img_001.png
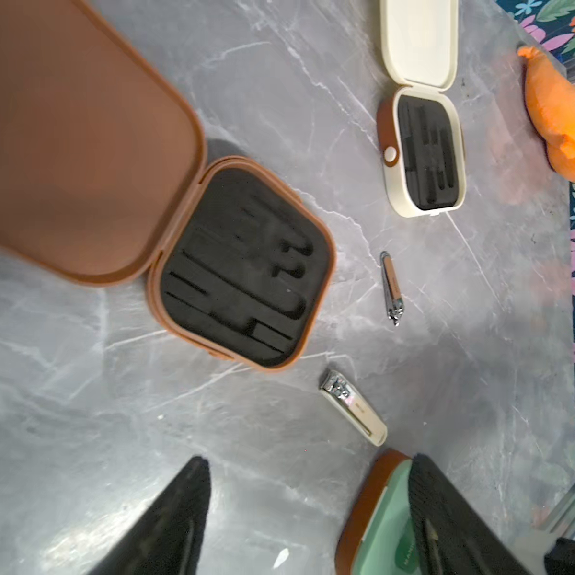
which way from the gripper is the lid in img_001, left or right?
Right
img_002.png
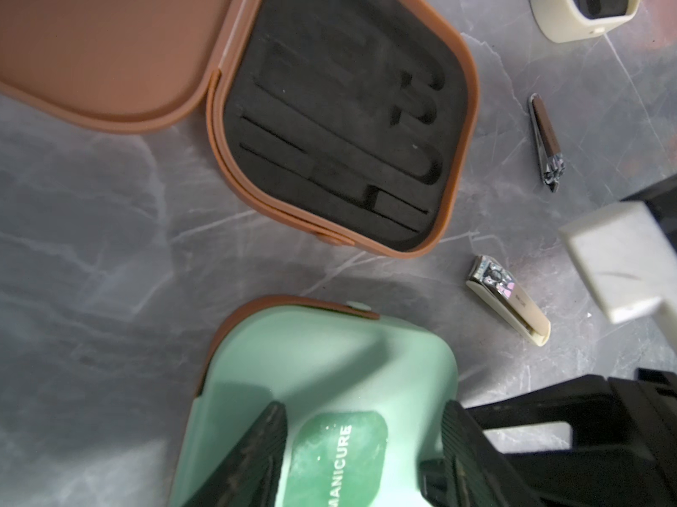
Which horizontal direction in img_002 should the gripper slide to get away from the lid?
Right
